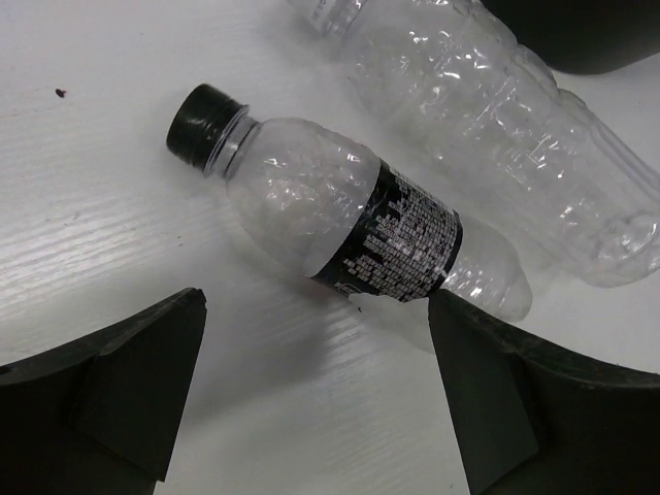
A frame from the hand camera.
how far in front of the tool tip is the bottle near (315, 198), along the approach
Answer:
~2.4 cm
